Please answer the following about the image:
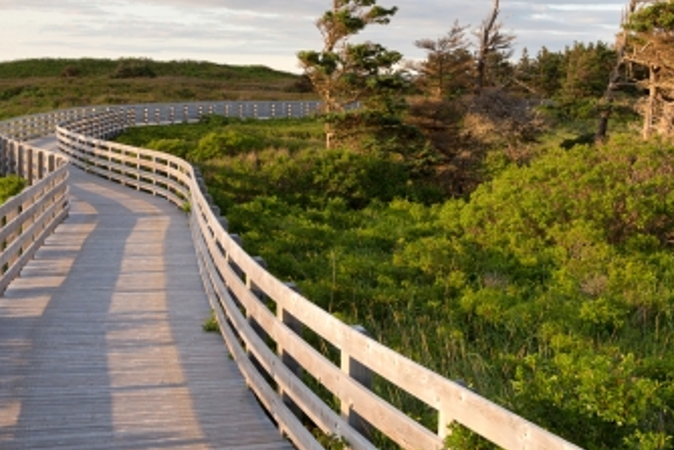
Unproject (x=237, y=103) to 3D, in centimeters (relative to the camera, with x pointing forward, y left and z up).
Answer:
(6399, 630, 765)

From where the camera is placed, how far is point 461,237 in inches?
843

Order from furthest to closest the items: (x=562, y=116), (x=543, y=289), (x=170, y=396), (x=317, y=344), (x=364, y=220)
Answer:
(x=562, y=116)
(x=364, y=220)
(x=543, y=289)
(x=317, y=344)
(x=170, y=396)

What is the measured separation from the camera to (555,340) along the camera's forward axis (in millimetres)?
10770

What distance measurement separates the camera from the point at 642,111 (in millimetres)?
33998

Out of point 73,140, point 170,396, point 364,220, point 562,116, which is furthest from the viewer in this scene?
point 562,116

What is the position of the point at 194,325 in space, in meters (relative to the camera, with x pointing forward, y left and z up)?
(11.45, 1.59, -1.13)

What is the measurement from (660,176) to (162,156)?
39.3 ft

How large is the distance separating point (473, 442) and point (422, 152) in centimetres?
3166

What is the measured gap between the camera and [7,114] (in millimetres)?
65432

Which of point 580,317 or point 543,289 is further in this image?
point 543,289

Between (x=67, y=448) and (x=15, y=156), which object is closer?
(x=67, y=448)

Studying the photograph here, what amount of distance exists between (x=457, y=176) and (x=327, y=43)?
25.9ft

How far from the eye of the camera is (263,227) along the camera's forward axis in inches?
836

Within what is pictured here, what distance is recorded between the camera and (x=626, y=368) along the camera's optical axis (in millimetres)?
6801

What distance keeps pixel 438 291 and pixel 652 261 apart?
215 inches

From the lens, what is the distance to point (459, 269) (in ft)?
55.2

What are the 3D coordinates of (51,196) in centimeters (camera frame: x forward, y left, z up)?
(1839, 514, 51)

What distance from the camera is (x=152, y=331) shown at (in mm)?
11110

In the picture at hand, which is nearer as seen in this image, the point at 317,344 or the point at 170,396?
the point at 170,396

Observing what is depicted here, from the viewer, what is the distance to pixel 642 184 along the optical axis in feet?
69.7

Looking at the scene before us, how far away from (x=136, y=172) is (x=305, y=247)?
354 inches

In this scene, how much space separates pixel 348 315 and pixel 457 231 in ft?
34.9
